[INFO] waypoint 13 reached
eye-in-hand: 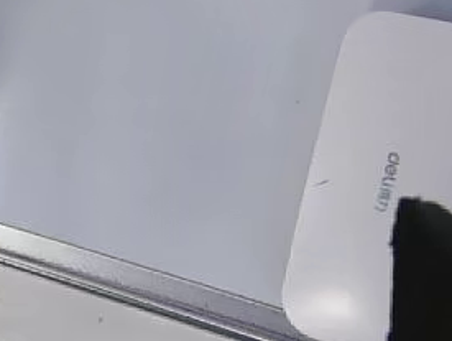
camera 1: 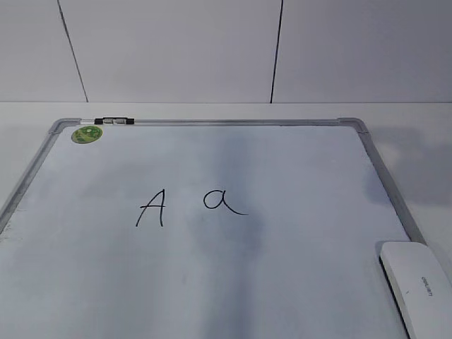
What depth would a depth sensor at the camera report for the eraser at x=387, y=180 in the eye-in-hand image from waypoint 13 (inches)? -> 12.5 in
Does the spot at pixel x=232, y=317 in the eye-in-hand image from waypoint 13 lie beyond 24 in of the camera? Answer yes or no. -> No
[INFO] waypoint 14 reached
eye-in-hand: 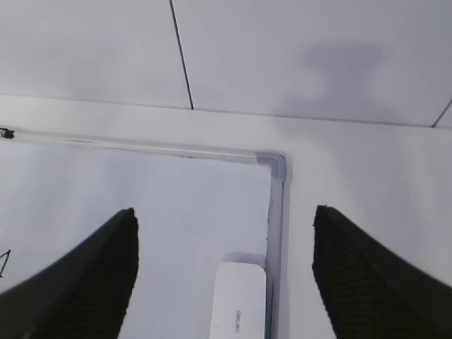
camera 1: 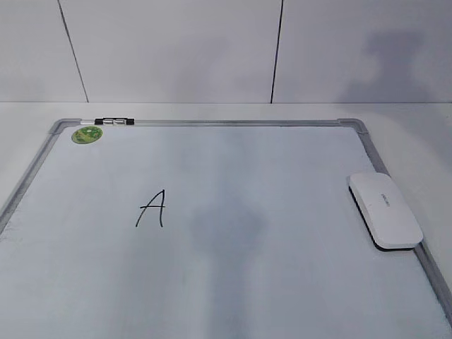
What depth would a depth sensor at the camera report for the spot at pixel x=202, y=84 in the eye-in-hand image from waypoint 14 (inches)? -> 21.9 in
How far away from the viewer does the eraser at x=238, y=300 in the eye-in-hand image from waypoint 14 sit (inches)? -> 16.1 in
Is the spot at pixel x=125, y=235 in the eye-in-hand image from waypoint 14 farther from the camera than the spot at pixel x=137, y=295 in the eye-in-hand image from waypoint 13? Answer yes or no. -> No
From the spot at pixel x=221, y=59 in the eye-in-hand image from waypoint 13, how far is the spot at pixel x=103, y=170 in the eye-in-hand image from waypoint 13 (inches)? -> 3.0 in
